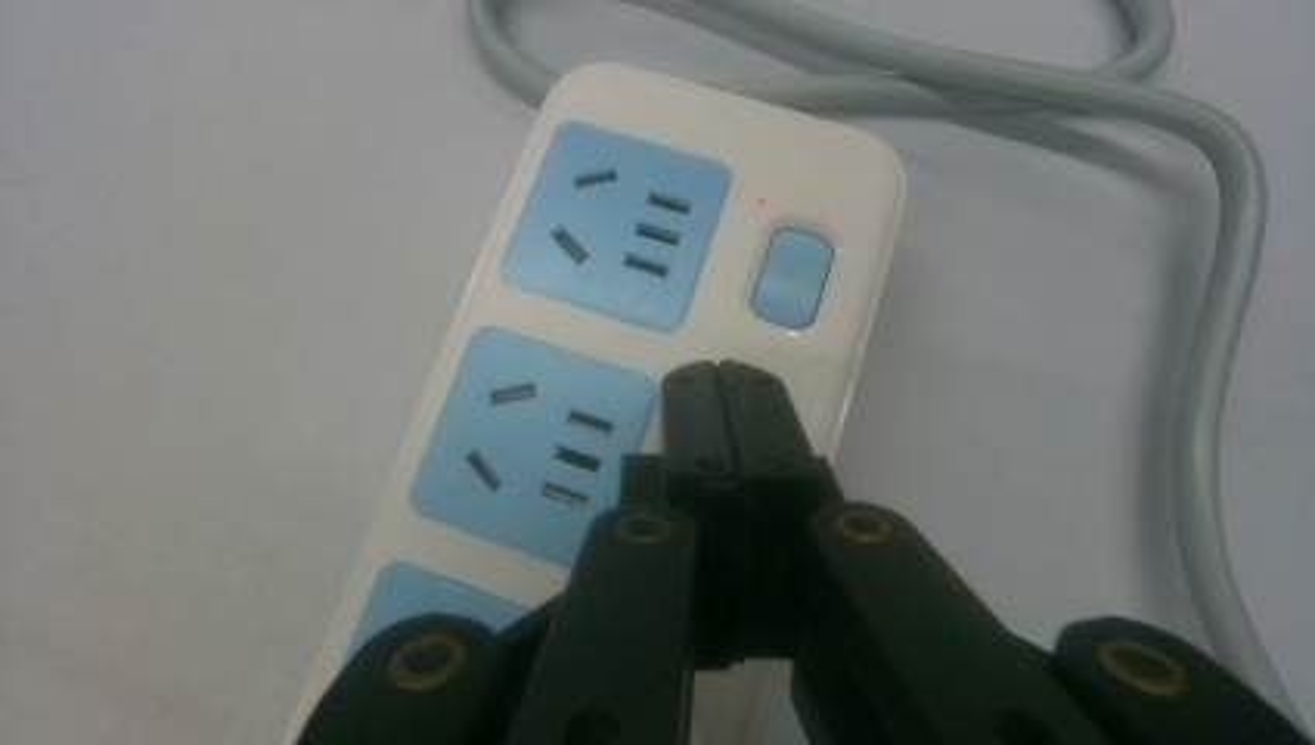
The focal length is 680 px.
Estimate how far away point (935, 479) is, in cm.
13.8
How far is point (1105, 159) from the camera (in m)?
0.150
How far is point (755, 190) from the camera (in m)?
0.121
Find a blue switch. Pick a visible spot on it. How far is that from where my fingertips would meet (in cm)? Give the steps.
Where the fingertips would meet: at (709, 411), depth ≈ 11.2 cm
Blue switch: at (795, 265), depth ≈ 11.8 cm
Forward = object depth - fingertip depth = 11.8 - 11.2 = 0.6 cm
Right of the fingertips ≈ 1.6 cm
Down from the fingertips ≈ -2.5 cm
Total distance = √(forward² + right² + down²) = √(0.6² + 1.6² + (-2.5)²) = 3.0 cm
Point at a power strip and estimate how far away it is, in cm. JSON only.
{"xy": [693, 237], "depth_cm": 11.9}
